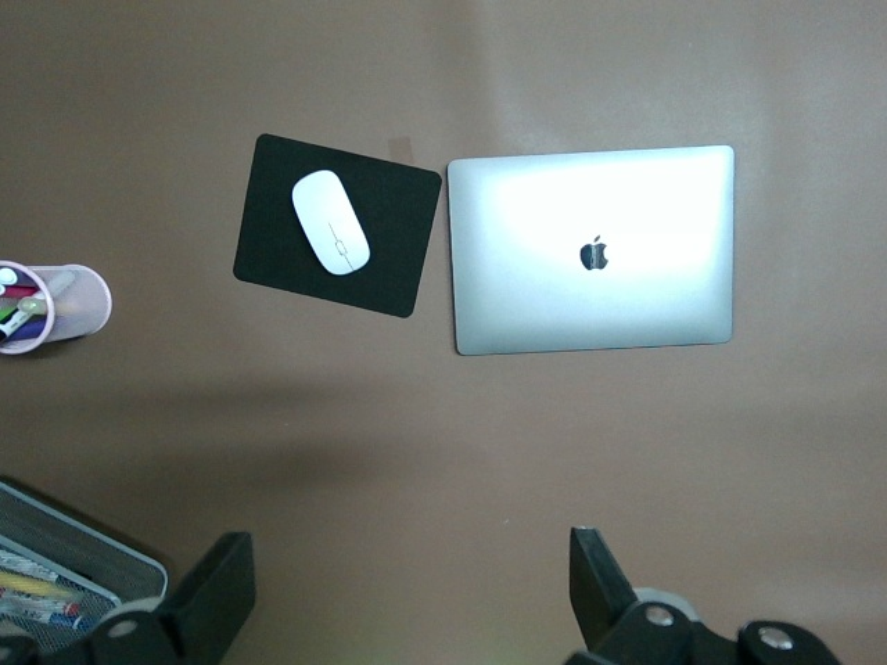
[request] please estimate depth for the silver-grey laptop @ (x=586, y=250)
Use cm. Reply in plain English.
[reply] The silver-grey laptop @ (x=586, y=250) sits about 57.9 cm away.
[request] How long would the silver-grey laptop @ (x=586, y=250) be if I held it up to a ruler, in cm? Reply in plain English.
[reply] Best guess, 30.3 cm.
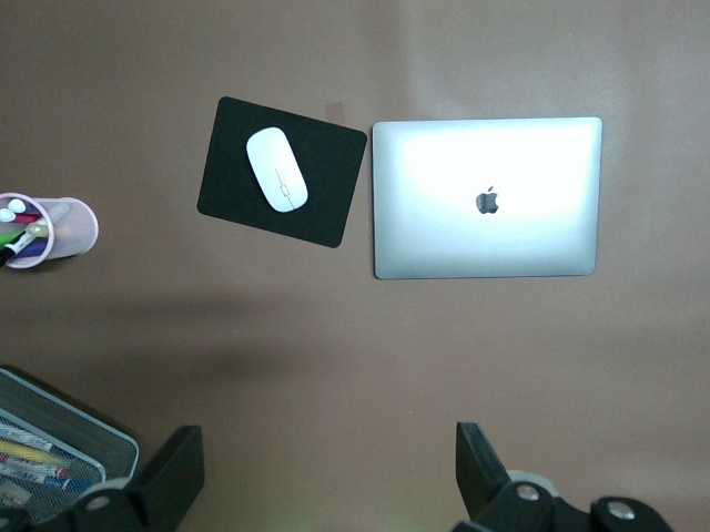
[request] please estimate depth for the silver-grey laptop @ (x=482, y=198)
Use cm. Reply in plain English.
[reply] The silver-grey laptop @ (x=482, y=198) sits about 57.9 cm away.
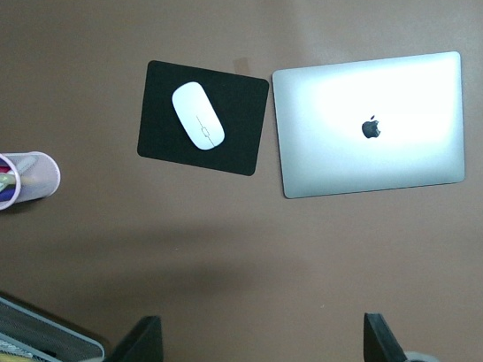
[request] please estimate depth for the silver-grey laptop @ (x=370, y=126)
Use cm. Reply in plain English.
[reply] The silver-grey laptop @ (x=370, y=126) sits about 56.3 cm away.
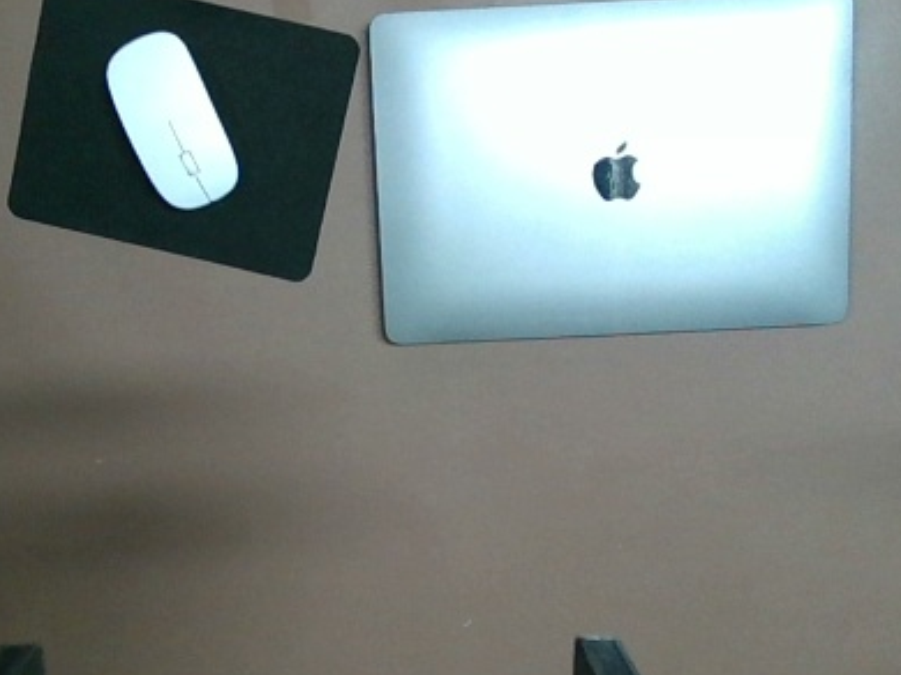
[request] please estimate depth for the silver-grey laptop @ (x=601, y=167)
Use cm. Reply in plain English.
[reply] The silver-grey laptop @ (x=601, y=167) sits about 57.3 cm away.
